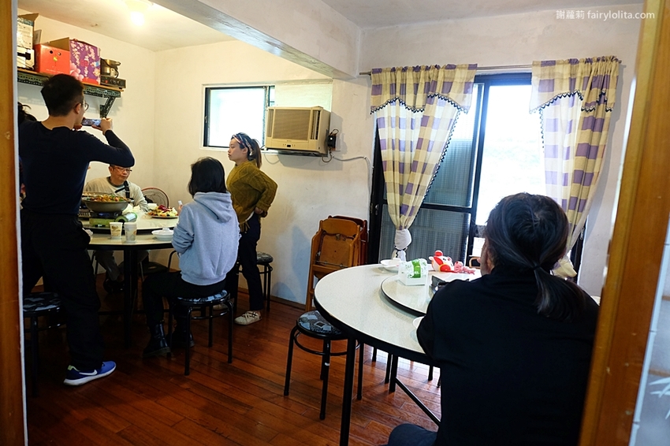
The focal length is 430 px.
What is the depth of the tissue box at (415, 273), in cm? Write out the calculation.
Edge pixels: (398, 271), (428, 271)
Physical span ≈ 14.6 cm
Span in pixels = 428 - 398 = 30 px
Distance = focal length * physical span / span in pixels = 430 * 14.6 / 30 = 209.3 cm
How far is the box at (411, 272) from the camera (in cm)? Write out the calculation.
Edge pixels: (398, 271), (428, 271)
Physical span ≈ 14.7 cm
Span in pixels = 428 - 398 = 30 px
Distance = focal length * physical span / span in pixels = 430 * 14.7 / 30 = 210.7 cm
